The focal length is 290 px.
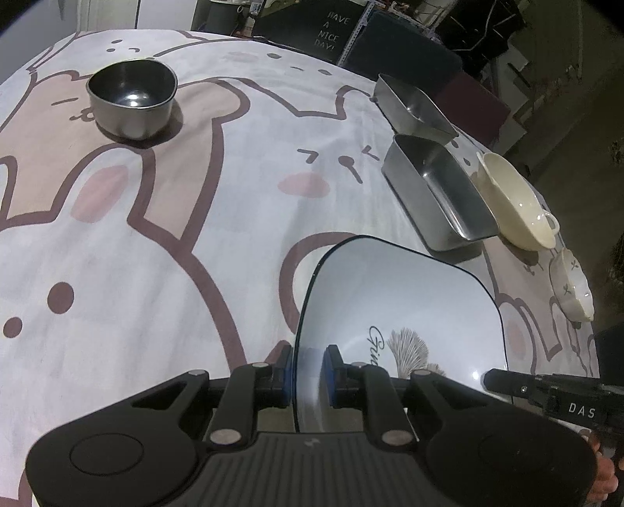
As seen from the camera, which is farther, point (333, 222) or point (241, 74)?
point (241, 74)

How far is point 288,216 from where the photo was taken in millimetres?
222

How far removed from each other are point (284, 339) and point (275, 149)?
0.18 meters

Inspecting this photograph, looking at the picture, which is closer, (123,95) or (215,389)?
(215,389)

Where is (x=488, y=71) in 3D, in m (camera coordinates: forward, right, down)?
(1.316, 1.221, -1.465)

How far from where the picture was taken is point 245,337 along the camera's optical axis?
0.17 metres

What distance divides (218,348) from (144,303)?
0.05 metres

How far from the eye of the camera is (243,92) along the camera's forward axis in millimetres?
279

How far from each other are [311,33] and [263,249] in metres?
1.98

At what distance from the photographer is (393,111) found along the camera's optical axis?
346 mm

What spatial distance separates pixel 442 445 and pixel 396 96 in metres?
0.41

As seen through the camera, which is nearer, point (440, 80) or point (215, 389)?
point (215, 389)

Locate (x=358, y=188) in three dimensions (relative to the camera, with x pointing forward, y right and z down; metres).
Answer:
(0.269, 0.046, -0.092)

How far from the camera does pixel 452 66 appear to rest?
777 millimetres

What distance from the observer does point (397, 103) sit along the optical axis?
0.33 metres

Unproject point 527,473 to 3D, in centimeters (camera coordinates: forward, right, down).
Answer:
(3.8, 4.5, 4.0)

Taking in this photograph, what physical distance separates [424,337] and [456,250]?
5.36 inches

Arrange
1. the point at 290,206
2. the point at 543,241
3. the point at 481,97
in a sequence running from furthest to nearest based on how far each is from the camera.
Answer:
1. the point at 481,97
2. the point at 543,241
3. the point at 290,206

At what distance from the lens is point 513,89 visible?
1.38 m

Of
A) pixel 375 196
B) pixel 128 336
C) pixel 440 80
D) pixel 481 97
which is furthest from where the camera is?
pixel 481 97

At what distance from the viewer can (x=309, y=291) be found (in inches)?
6.06

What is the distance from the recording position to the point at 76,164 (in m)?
0.17

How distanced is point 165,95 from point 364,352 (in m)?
0.28
